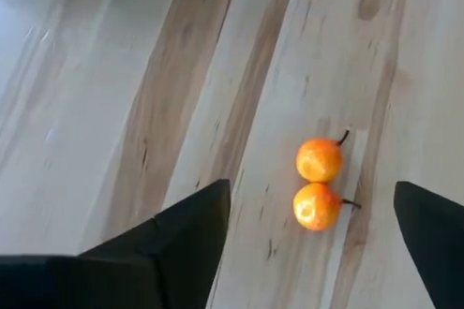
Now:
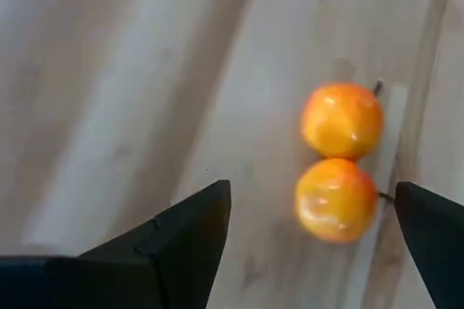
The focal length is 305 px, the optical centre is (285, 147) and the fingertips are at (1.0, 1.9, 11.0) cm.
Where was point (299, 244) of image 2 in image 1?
[299, 232]
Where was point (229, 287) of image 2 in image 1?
[255, 260]
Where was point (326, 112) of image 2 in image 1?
[308, 158]
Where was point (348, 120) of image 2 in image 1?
[319, 162]
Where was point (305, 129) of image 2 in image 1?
[298, 167]
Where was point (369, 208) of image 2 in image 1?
[336, 211]
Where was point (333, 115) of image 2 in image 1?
[311, 159]
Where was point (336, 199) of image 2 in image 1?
[315, 207]
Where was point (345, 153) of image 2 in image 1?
[320, 180]
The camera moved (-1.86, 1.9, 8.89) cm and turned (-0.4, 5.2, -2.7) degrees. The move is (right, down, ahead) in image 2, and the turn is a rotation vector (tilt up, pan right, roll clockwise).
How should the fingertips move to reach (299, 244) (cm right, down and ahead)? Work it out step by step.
Match in image 1: (299, 232)
Lens distortion: small
Without the rotation = (299, 232) rotated by (0.4, -5.2, 2.7) degrees = (267, 230)
Disparity in x = 267 - 299 = -32 px
Pixels from centre = 267 - 285 = -18 px
Depth = (focal length · move right - pixels from centre · move ahead) / disparity = (305 · (-1.86) - (-18) · 8.89) / (-32) = (-567.3 - (-160.02)) / (-32) = -407.28 / (-32) = 12.7 cm
Right of the camera = (x - centre x) · depth / focal length = (299 - 285) · 12.7 / 305 = 0.6 cm
Down from the camera = (y - centre y) · depth / focal length = (244 - 147) · 12.7 / 305 = 4.0 cm
Offset = (right, down, depth) - fingertips = (0.6, 4.0, 12.7) - (1.0, 1.9, 11.0) = (-0.4, 2.1, 1.7) cm
Would the fingertips close on that exact spot? no
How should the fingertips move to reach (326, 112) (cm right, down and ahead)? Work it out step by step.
Match in image 1: (308, 158)
Lens distortion: small
Without the rotation = (308, 158) rotated by (0.4, -5.2, 2.7) degrees = (280, 156)
Disparity in x = 280 - 326 = -46 px
Pixels from centre = 280 - 285 = -5 px
Depth = (focal length · move right - pixels from centre · move ahead) / disparity = (305 · (-1.86) - (-5) · 8.89) / (-46) = (-567.3 - (-44.45)) / (-46) = -522.85 / (-46) = 11.4 cm
Right of the camera = (x - centre x) · depth / focal length = (326 - 285) · 11.4 / 305 = 1.5 cm
Down from the camera = (y - centre y) · depth / focal length = (112 - 147) · 11.4 / 305 = -1.3 cm
Offset = (right, down, depth) - fingertips = (1.5, -1.3, 11.4) - (1.0, 1.9, 11.0) = (0.5, -3.2, 0.4) cm
Would the fingertips close on that exact spot? no
